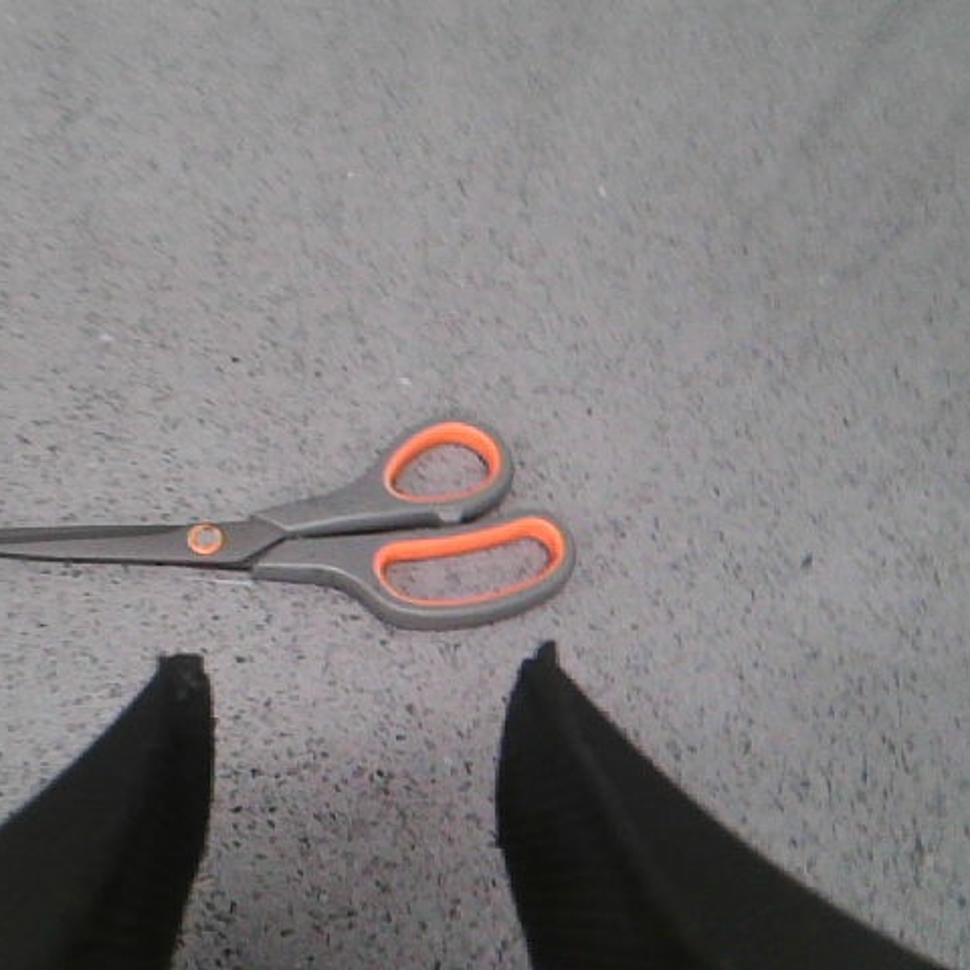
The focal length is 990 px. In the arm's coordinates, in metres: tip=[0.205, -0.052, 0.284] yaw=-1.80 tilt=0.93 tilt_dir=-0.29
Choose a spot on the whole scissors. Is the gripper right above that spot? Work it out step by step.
Whole scissors: pixel (326, 538)
Spot straight below the gripper: (281, 931)
Offset right in the image: about 0.008 m
Offset up in the image: about 0.116 m
Image right, in the arm's axes = (cos(yaw), sin(yaw)) = (cos(-1.80), sin(-1.80)) = (-0.227, -0.974)
Image up, in the arm's axes = (-sin(yaw), cos(yaw)) = (0.974, -0.227)
Move = offset right * image right + offset up * image up = 0.008 * (-0.227, -0.974) + 0.116 * (0.974, -0.227) = (0.111, -0.034) m
Target = tip + move = (0.205, -0.052) + (0.111, -0.034) = (0.316, -0.086) m
Length of the move = sqrt(0.111^2 + (-0.034)^2) = 0.116 m
Lined up (within 0.02 m)? 0.116 >= 0.02, so no
